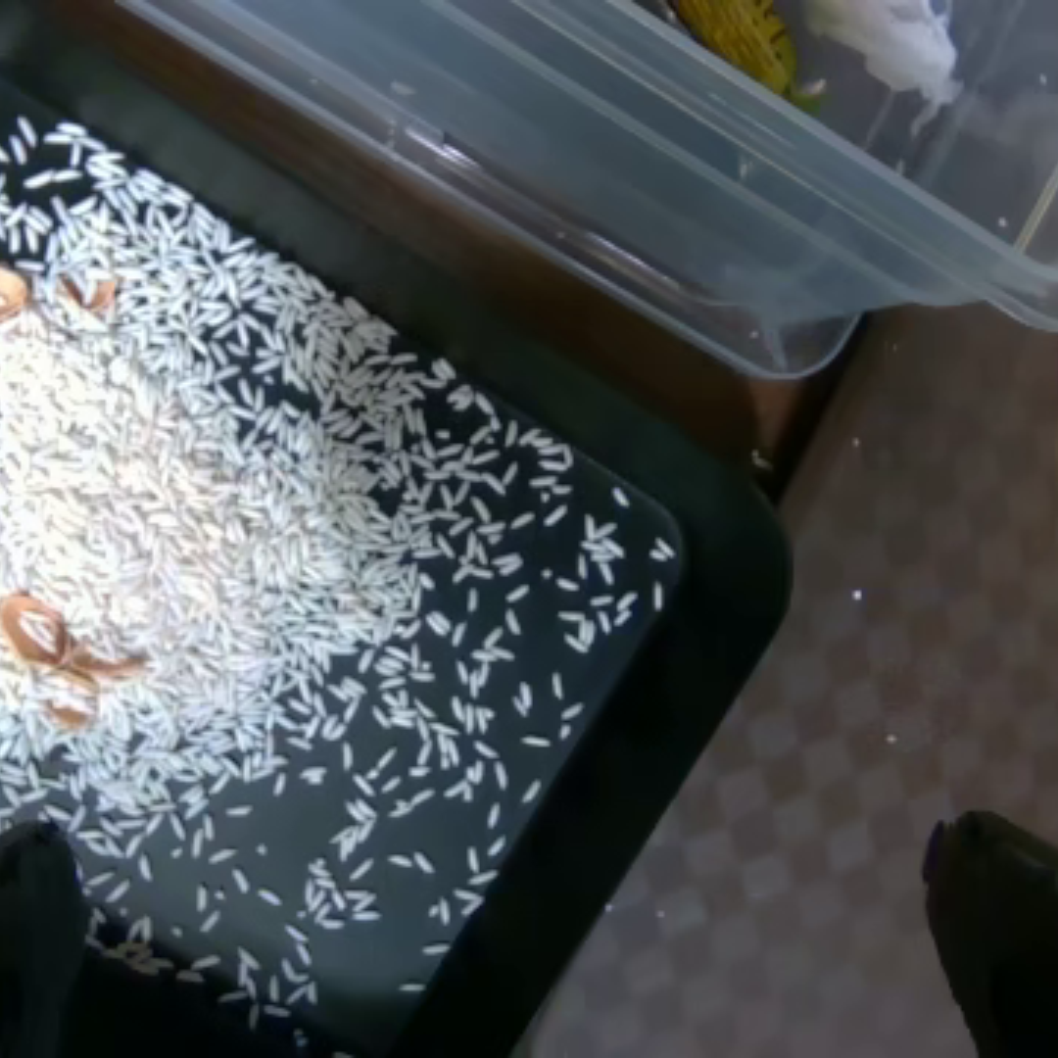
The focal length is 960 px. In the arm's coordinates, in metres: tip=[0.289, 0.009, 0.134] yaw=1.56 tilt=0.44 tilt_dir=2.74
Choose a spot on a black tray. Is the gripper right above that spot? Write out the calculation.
Black tray: at (612, 792)
Going straight down, the gripper lands at: (391, 638)
Gap right in the picture ≈ 0.053 m
Gap up in the picture ≈ -0.037 m
Picture right, in the arm's axes = (cos(yaw), sin(yaw)) = (cos(1.56), sin(1.56)) = (0.011, 1.000)
Picture up, in the arm's axes = (-sin(yaw), cos(yaw)) = (-1.000, 0.011)
Move = gap right × picture right + gap up × picture up = 0.053 × (0.011, 1.000) + (-0.037) × (-1.000, 0.011) = (0.038, 0.053) m
New position = tip + move = (0.289, 0.009) + (0.038, 0.053) = (0.327, 0.062) m
Length of the move = √(0.038² + 0.053²) = 0.065 m
Lined up (within 0.02 m)? 0.065 ≥ 0.02, so no
